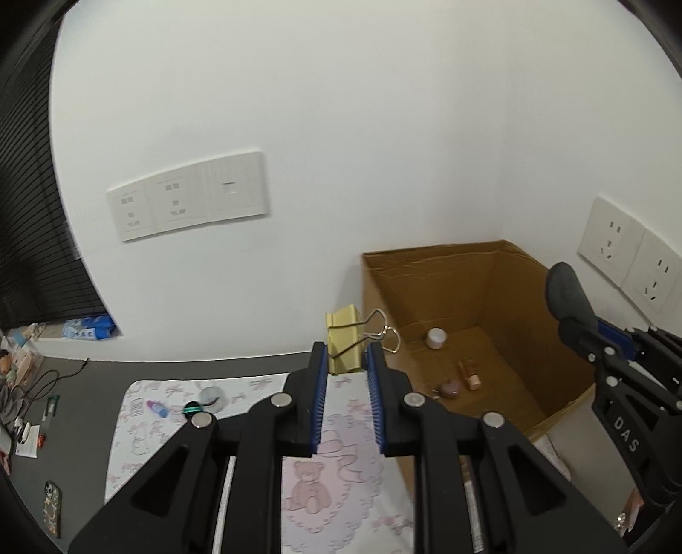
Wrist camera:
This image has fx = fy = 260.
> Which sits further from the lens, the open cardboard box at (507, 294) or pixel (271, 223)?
open cardboard box at (507, 294)
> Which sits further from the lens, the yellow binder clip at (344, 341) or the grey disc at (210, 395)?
grey disc
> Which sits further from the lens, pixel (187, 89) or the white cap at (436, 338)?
white cap at (436, 338)
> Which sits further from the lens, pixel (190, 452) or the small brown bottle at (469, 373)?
small brown bottle at (469, 373)
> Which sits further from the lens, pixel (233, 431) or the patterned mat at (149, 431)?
patterned mat at (149, 431)
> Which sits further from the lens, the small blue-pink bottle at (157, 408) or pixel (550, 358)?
small blue-pink bottle at (157, 408)
